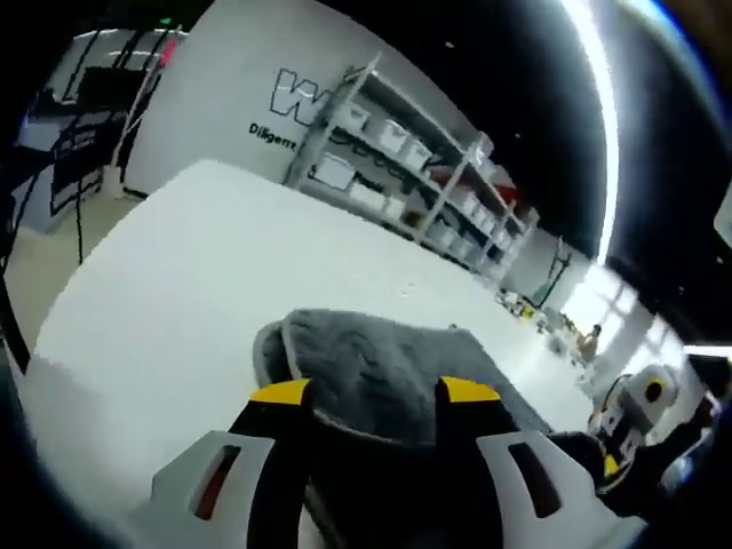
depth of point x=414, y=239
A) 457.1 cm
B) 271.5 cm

B

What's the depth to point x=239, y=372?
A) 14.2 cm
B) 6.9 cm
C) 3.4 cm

A

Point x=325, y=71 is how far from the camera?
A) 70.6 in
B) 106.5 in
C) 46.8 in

A

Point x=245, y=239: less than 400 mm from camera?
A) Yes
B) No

A

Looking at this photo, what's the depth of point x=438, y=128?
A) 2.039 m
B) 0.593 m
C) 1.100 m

A

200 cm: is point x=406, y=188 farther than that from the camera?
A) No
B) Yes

B

